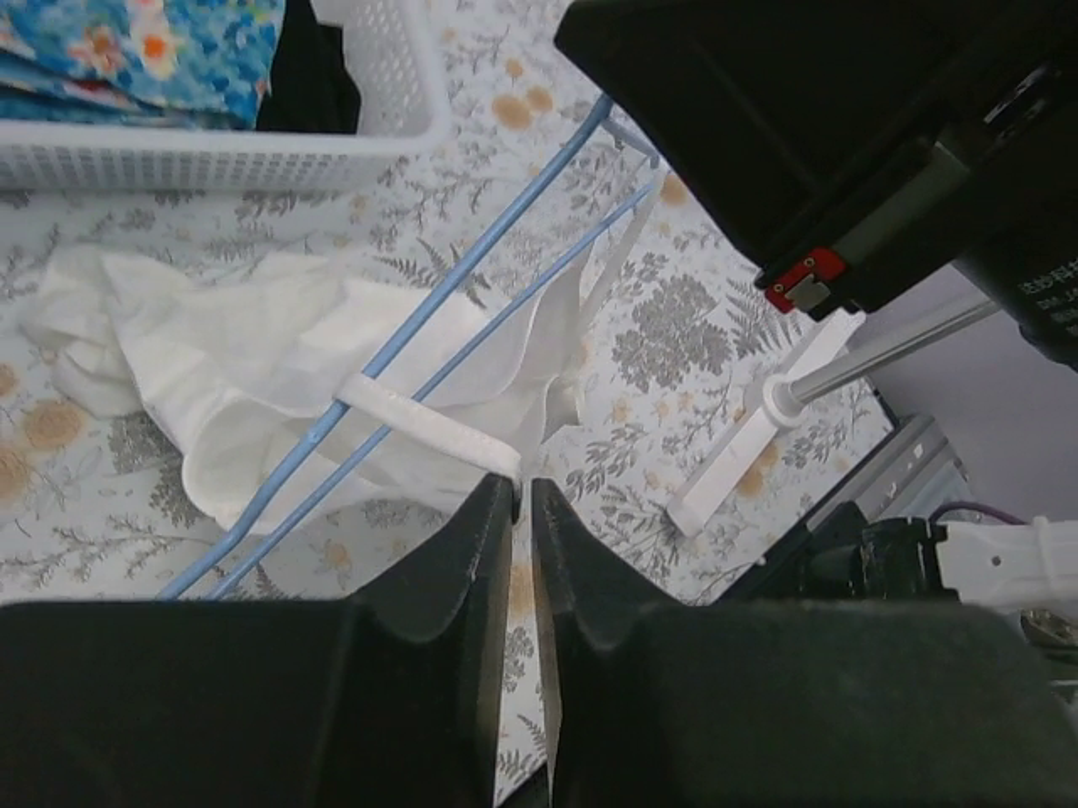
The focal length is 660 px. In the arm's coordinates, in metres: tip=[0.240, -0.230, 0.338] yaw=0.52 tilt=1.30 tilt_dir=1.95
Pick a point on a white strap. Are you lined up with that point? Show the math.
White strap: at (474, 446)
Spot straight below the gripper: (293, 607)
Gap right in the image: about -0.009 m (as if seen from straight overhead; perspective puts the point's pixel right of the landing spot)
Gap up in the image: about 0.010 m
Image right, in the arm's axes = (cos(yaw), sin(yaw)) = (cos(0.52), sin(0.52)) = (0.868, 0.497)
Image up, in the arm's axes = (-sin(yaw), cos(yaw)) = (-0.497, 0.868)
Move = gap right * image right + gap up * image up = -0.009 * (0.868, 0.497) + 0.010 * (-0.497, 0.868) = (-0.013, 0.004) m
Target = tip + move = (0.240, -0.230) + (-0.013, 0.004) = (0.227, -0.226) m
Length of the move = sqrt((-0.013)^2 + 0.004^2) = 0.014 m
Lined up (within 0.02 m)? 0.014 < 0.02, so yes
